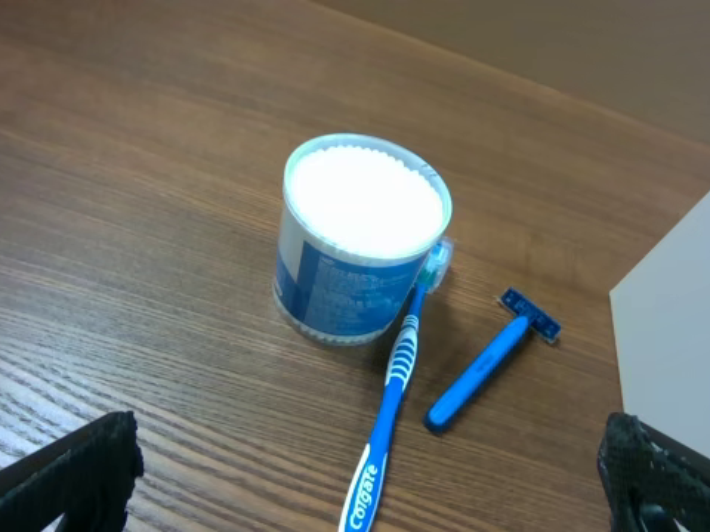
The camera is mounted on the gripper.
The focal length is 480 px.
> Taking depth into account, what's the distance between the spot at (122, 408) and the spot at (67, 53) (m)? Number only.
0.315
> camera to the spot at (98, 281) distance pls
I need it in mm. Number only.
258
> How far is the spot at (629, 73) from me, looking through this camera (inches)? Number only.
20.5
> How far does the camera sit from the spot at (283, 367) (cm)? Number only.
24.7
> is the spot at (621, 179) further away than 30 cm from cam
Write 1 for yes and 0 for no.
1
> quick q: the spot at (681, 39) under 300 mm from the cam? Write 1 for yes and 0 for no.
0
